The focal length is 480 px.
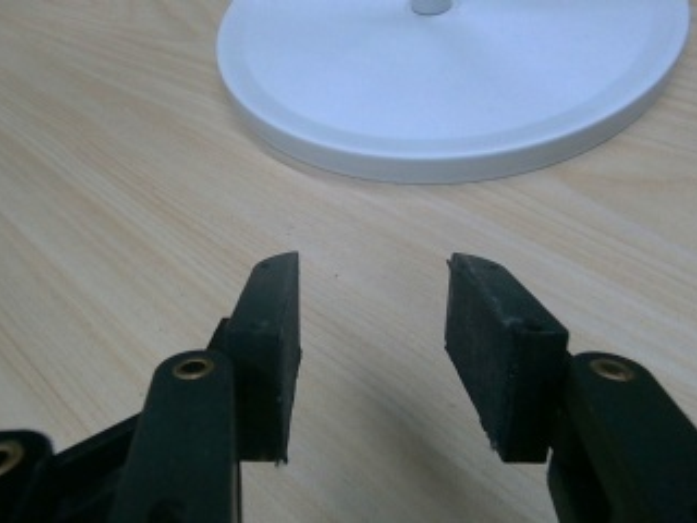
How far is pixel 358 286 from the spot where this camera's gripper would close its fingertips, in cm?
4.3

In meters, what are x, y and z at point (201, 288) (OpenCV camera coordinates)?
(-0.051, 0.009, 0.162)

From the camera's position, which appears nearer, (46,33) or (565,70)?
(565,70)

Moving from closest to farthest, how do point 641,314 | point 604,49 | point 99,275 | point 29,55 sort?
point 641,314 < point 99,275 < point 604,49 < point 29,55

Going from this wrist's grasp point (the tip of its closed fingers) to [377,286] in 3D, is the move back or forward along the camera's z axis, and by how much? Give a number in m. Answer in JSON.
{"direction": "forward", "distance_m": 0.042}

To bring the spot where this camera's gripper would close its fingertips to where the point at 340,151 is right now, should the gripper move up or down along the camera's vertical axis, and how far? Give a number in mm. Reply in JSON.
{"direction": "up", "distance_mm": 47}

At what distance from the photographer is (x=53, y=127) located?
22.5 cm

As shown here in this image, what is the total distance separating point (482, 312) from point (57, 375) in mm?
138

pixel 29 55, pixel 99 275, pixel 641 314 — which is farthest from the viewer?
pixel 29 55

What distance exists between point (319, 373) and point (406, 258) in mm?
48

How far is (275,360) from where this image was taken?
0.237 ft

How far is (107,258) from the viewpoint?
174mm

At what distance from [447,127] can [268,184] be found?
71 mm

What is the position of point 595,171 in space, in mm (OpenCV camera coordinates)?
(88, -32, 171)

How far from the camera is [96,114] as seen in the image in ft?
0.74

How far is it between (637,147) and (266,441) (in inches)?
6.68

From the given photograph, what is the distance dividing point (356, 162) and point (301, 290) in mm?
53

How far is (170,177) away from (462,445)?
0.15 m

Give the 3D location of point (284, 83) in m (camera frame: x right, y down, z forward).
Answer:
(-0.028, -0.077, 0.204)

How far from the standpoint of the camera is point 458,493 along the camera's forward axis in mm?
118

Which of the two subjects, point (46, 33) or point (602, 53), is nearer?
point (602, 53)

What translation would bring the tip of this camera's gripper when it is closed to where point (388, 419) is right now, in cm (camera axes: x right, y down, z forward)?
(0.6, 3.7, 1.8)

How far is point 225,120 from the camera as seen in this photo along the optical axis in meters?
0.21

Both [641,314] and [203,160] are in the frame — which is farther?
[203,160]

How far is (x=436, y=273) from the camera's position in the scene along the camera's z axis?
15.5cm

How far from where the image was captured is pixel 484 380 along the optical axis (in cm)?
8.1

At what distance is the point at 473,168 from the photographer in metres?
0.17
